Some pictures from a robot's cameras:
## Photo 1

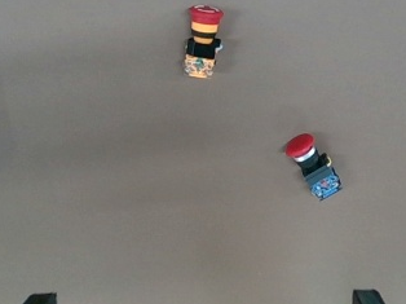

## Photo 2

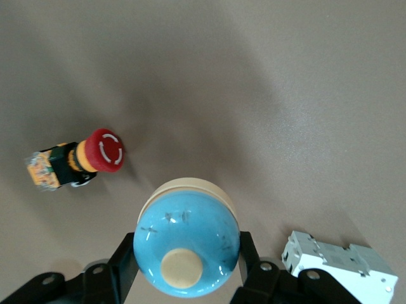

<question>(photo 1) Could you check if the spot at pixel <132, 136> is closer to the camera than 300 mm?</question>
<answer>No.</answer>
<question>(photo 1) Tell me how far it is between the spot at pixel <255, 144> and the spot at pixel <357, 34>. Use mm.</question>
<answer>Roughly 178 mm in a straight line.</answer>
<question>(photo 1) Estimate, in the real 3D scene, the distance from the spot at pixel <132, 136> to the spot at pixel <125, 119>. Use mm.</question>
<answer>Around 23 mm.</answer>
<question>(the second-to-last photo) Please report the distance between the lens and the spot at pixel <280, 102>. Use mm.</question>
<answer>About 593 mm.</answer>
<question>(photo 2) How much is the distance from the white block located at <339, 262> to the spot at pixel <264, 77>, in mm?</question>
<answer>Looks like 155 mm.</answer>
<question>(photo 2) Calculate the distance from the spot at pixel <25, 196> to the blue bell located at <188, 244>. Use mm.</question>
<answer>Estimated: 217 mm.</answer>
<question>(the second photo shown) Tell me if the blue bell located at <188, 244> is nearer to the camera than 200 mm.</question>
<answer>Yes.</answer>
